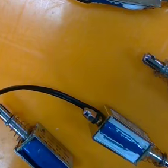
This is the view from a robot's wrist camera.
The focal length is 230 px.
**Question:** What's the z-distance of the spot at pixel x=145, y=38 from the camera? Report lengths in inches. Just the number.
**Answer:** 4.6

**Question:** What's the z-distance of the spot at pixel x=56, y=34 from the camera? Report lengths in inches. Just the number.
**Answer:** 4.5

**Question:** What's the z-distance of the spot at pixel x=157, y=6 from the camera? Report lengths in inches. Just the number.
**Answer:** 4.0

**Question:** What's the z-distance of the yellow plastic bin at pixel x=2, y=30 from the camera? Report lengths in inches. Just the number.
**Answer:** 4.5

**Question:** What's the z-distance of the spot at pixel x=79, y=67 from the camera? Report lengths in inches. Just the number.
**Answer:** 4.7

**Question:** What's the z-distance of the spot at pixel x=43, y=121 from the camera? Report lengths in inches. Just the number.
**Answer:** 5.0

